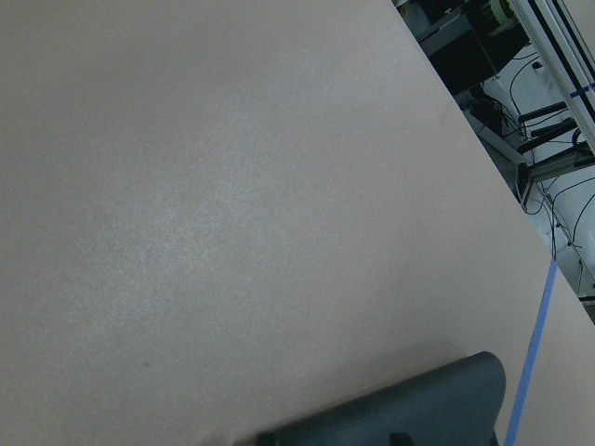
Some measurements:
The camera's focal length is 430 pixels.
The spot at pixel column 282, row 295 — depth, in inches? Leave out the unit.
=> 8.0
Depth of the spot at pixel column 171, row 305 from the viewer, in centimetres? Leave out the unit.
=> 16.8
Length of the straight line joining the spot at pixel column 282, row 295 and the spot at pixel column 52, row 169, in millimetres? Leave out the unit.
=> 108
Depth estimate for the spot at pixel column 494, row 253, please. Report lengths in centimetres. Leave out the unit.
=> 33.4
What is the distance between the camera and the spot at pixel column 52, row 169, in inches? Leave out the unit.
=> 6.1
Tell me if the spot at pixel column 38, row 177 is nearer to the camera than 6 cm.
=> No.
